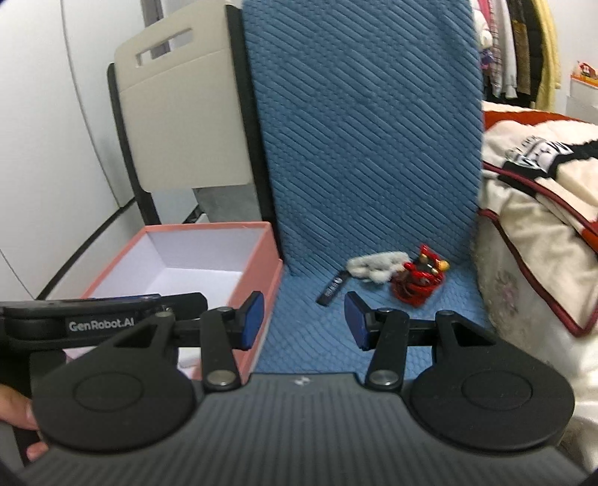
measured depth of the black tag near <331, 290>: 18.1 in
measured depth of the spot at <466, 88>: 12.5 in
measured depth of the blue cushion near <307, 329>: 15.8 in
measured depth of the spot at <102, 108>: 21.1 in
measured depth of the spot at <122, 257>: 18.6 in
measured depth of the spot at <409, 224>: 17.5 in
the spot at <393, 95> distance from viewpoint: 13.9 in
